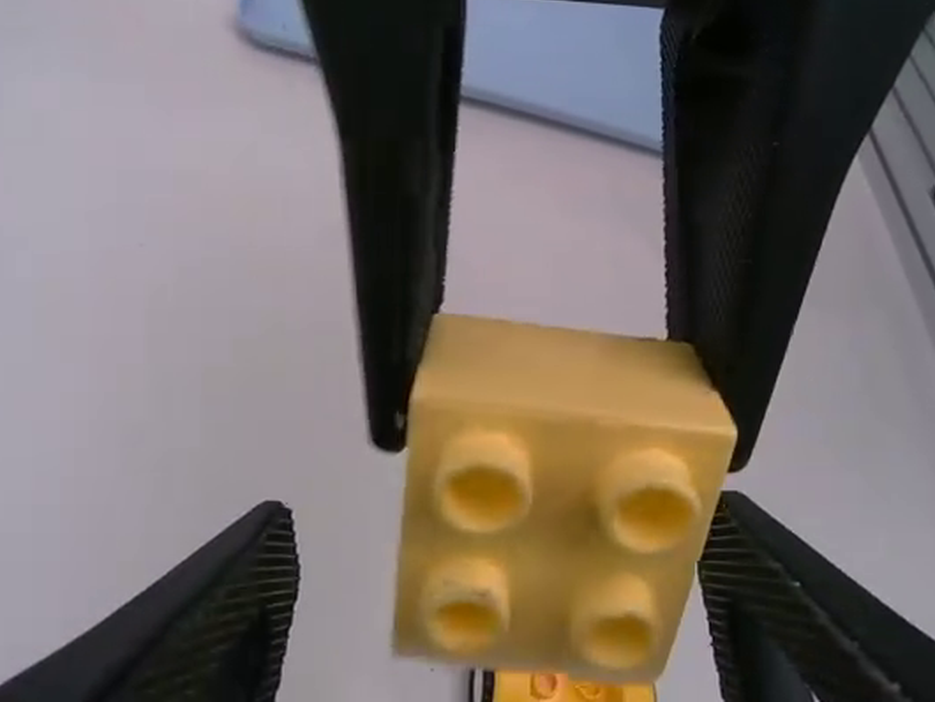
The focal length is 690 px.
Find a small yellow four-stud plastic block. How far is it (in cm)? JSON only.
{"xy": [572, 450], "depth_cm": 6.9}
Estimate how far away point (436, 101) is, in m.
0.067
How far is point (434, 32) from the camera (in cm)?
6.4
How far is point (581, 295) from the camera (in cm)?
38.5
